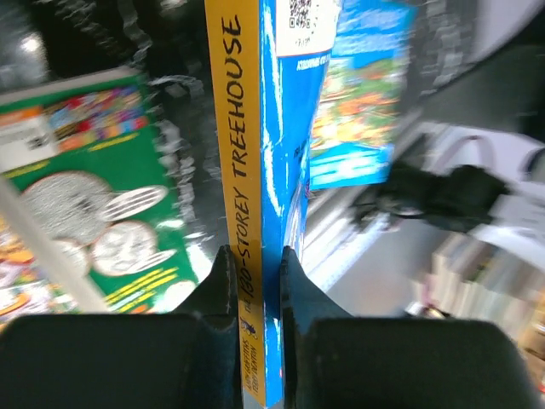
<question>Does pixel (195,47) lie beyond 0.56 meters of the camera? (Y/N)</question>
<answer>N</answer>
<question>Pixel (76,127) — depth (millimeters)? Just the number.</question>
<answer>194</answer>
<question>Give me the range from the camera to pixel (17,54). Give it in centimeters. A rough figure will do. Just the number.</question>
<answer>19</answer>
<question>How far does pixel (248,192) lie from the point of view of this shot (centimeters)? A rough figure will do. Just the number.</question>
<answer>10</answer>
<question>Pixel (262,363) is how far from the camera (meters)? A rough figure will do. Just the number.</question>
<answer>0.14</answer>
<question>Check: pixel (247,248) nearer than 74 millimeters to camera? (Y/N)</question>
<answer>N</answer>
